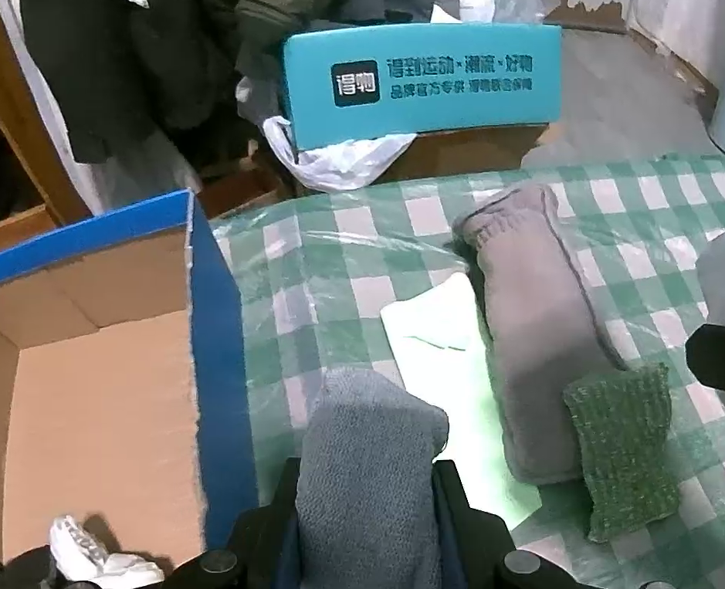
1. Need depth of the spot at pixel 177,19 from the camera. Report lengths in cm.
45.4cm
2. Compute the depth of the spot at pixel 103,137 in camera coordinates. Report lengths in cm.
49.2cm
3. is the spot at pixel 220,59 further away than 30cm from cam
Yes
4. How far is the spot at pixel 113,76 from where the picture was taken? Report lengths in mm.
461mm
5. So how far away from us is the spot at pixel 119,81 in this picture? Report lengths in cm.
47.0cm
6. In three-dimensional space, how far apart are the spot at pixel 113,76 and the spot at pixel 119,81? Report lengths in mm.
10mm
